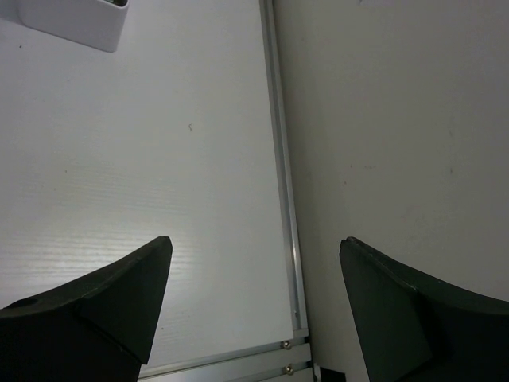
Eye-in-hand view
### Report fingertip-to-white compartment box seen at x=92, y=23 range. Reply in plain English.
Measured from the fingertips, the white compartment box is 30.8 centimeters away.

